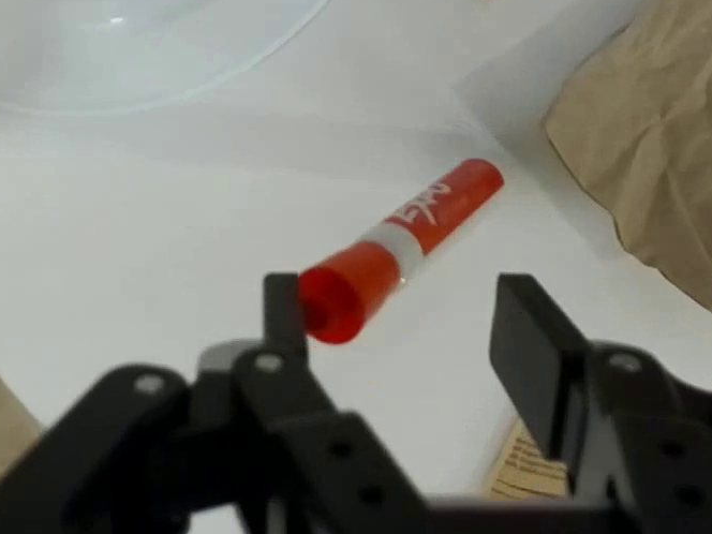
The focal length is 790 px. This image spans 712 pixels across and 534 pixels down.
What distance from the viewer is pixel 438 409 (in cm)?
31.4

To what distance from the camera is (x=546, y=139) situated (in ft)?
0.917

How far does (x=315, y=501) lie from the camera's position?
0.088m

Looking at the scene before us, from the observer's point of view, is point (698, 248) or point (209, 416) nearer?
point (209, 416)

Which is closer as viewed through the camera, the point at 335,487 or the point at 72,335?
the point at 335,487

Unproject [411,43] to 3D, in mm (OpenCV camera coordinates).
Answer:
(17, -70, 248)

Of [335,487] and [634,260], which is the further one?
[634,260]

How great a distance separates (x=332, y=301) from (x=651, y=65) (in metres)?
0.159

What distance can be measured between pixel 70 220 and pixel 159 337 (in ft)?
0.172

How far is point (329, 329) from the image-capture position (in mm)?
171

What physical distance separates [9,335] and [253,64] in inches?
4.70

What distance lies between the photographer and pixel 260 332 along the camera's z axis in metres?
0.276

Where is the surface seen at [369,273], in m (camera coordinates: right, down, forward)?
(0.003, 0.001, 0.175)

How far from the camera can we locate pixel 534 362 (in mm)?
149

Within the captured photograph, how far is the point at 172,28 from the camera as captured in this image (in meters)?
0.223

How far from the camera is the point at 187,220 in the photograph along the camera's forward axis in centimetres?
25.0

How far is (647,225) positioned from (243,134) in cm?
14.4

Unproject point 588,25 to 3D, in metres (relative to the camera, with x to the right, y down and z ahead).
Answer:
(0.074, -0.079, 0.265)

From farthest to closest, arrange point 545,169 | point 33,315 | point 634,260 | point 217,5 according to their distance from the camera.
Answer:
point 634,260, point 545,169, point 33,315, point 217,5

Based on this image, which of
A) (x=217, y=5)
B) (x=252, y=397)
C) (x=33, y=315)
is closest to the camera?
(x=252, y=397)

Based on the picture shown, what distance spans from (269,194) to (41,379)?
10.1 centimetres

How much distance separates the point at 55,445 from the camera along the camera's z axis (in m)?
0.100

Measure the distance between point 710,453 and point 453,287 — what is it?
0.624 feet
